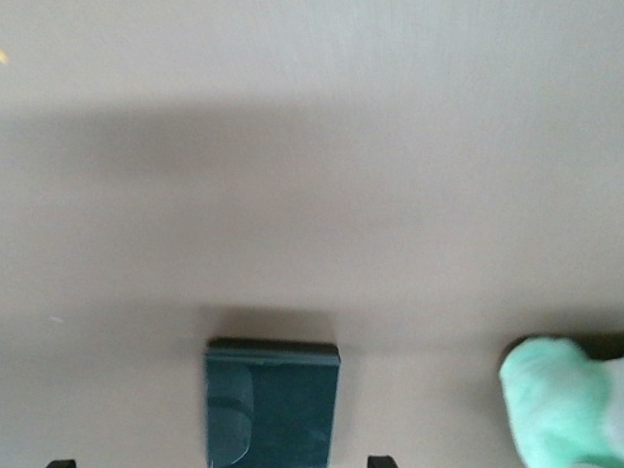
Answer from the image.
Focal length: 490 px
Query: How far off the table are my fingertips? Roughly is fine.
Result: The tips are 4 in up.
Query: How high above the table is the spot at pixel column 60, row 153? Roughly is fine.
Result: It's 0 in up.
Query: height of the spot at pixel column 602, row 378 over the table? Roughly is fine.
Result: Its height is 2 in.
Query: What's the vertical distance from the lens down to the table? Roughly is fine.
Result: It's 9 in up.
